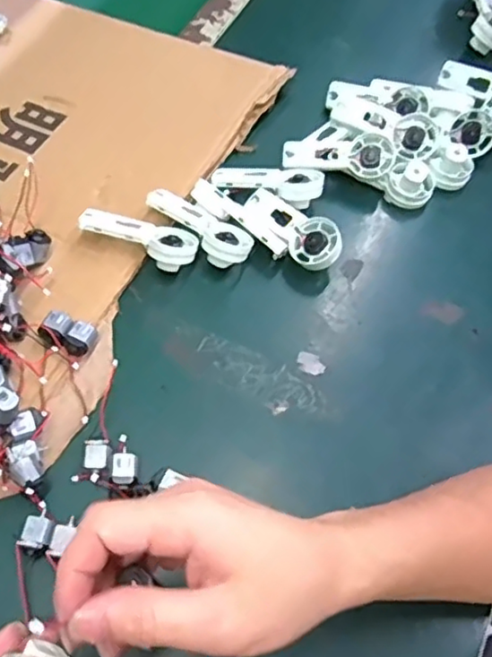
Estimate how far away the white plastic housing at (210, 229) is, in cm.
50.3
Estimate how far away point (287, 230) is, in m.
0.494
